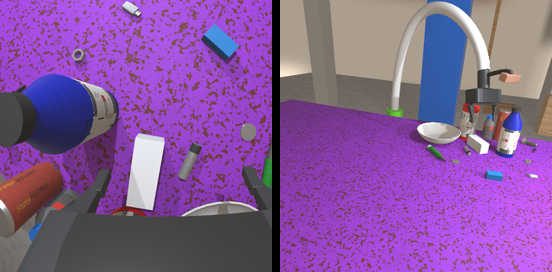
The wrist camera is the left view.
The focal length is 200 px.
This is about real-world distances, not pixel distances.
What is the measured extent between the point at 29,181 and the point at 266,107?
0.331 m

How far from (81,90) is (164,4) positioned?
0.193m

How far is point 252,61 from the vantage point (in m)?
0.241

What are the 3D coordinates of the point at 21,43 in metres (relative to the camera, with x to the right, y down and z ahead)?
(-0.191, -0.147, 0.274)

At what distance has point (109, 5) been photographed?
25.2cm

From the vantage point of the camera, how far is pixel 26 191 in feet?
0.673

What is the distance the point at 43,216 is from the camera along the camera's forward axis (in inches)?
8.70

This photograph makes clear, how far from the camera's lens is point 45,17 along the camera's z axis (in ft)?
0.868

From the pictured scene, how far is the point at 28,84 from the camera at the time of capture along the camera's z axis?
0.282 m

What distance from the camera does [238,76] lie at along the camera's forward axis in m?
0.247

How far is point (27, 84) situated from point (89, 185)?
7.15 inches

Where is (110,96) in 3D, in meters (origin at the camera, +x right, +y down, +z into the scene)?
(-0.032, -0.049, 0.247)

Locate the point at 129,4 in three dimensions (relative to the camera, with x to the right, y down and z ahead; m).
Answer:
(-0.016, -0.181, 0.242)

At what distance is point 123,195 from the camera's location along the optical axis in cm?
28.9

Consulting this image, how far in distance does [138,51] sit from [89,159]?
0.164 metres

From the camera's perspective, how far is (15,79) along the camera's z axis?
28.3 cm
